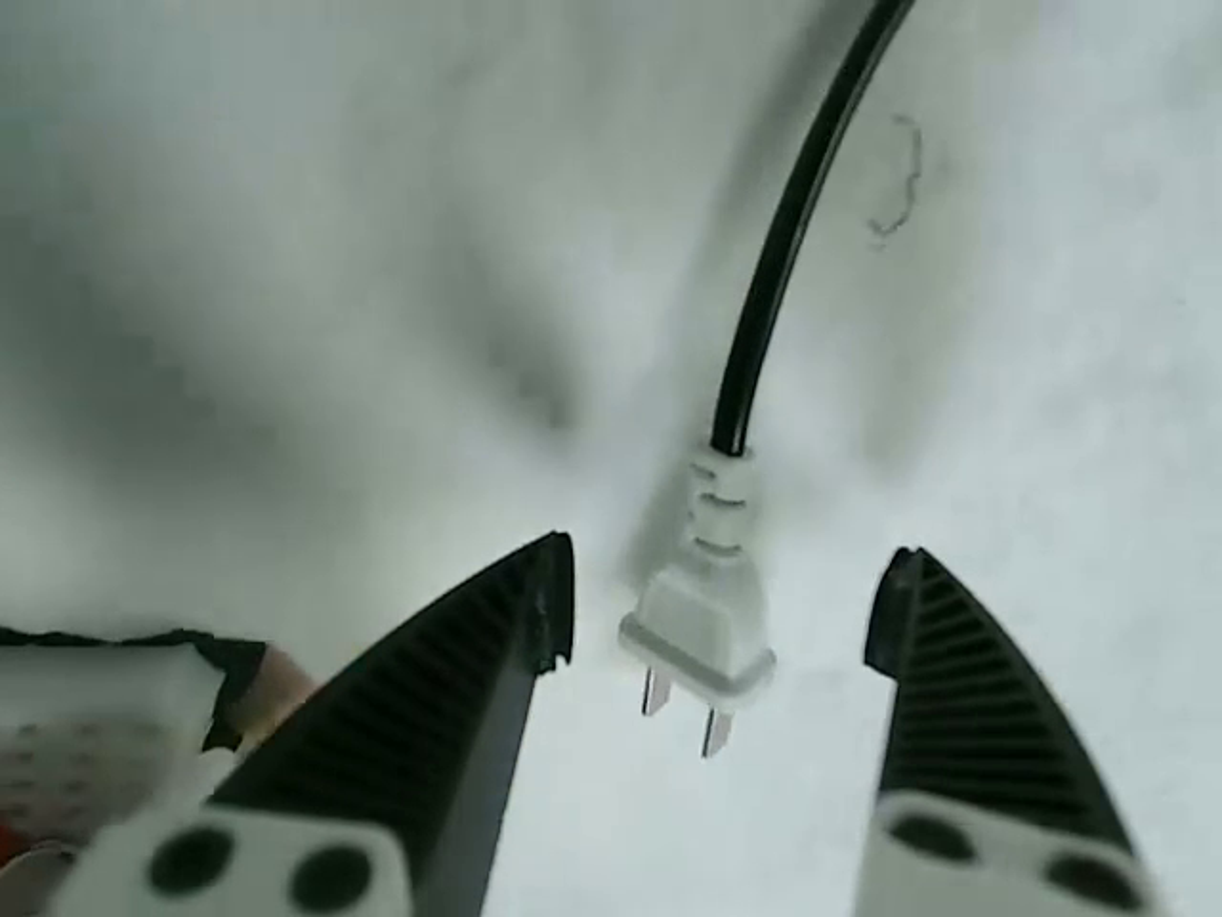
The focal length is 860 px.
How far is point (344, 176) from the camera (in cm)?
11.6
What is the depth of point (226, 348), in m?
0.129
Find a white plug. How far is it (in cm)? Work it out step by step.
Position in the image: (697, 629)
Edge pixels: (632, 611), (764, 596)
Span in the image = √((764 − 632)² + (611 − 596)²) = 133 px
Physical span ≈ 2.1 cm
Depth = focal length × physical span / span in the image = 860 × 2.1 / 133 = 13.6 cm
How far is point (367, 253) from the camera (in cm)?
12.1
